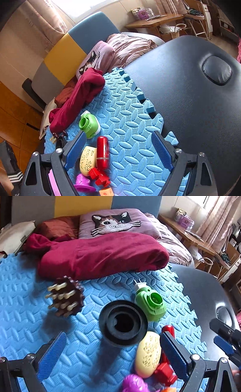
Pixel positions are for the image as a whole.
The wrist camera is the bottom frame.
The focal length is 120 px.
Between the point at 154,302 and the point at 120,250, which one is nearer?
the point at 154,302

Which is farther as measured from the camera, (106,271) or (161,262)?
(161,262)

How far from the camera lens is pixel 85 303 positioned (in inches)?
7.92

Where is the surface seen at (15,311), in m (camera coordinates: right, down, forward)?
(-0.197, 0.031, 0.150)

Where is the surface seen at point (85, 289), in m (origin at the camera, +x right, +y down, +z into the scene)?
(-0.067, -0.009, 0.219)

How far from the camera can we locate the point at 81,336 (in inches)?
6.53

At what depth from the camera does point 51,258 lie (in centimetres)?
18.3

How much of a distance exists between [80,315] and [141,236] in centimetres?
25.7

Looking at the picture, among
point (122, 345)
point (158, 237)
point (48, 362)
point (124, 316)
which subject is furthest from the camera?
point (158, 237)

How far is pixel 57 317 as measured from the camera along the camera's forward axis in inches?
6.79

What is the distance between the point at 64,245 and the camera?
0.778ft

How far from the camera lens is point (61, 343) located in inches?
3.60

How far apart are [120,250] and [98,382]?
25.0 cm

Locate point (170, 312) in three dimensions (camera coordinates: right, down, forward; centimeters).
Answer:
(11.1, 3.9, 24.1)

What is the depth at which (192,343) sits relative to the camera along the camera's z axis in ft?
0.681

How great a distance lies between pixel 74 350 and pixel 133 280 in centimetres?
19.1

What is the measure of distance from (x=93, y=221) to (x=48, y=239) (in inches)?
12.34

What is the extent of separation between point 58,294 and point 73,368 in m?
0.111

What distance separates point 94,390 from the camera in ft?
0.398

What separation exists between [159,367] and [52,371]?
16.2cm

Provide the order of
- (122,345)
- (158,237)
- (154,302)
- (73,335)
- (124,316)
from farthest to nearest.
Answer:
(158,237) → (154,302) → (73,335) → (124,316) → (122,345)

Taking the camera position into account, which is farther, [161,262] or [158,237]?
[158,237]

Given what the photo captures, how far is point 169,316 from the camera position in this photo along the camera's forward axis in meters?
0.234
